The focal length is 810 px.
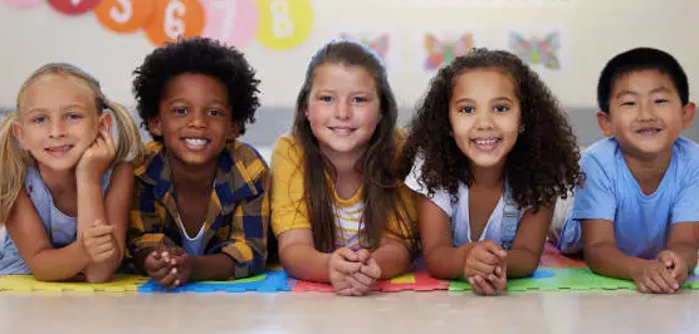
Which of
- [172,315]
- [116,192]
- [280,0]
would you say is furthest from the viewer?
[280,0]

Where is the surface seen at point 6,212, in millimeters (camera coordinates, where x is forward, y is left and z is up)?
(1775, 751, -101)

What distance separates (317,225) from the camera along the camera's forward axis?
76.6 inches

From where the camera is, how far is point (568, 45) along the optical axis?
4.80 meters

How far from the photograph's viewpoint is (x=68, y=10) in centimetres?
475

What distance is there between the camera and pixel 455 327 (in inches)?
56.9

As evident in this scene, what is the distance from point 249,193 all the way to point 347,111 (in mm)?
313

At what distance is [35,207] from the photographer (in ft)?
5.98

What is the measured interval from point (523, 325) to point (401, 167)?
61 cm

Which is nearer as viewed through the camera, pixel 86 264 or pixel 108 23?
pixel 86 264

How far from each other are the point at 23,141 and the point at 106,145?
190 mm

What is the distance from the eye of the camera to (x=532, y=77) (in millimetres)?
1881

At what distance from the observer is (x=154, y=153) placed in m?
1.96

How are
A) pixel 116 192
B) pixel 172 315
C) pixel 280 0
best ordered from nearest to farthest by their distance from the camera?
pixel 172 315, pixel 116 192, pixel 280 0

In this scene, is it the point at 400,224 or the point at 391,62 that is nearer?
the point at 400,224

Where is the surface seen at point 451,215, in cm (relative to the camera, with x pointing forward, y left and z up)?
(191, -24, -11)

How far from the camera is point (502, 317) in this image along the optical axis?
59.7 inches

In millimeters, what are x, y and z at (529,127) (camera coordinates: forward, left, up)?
(1874, -418, 92)

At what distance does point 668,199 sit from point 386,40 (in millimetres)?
3024

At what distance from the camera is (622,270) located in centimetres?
179

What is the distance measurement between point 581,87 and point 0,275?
3.73m

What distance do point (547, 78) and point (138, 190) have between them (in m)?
3.41
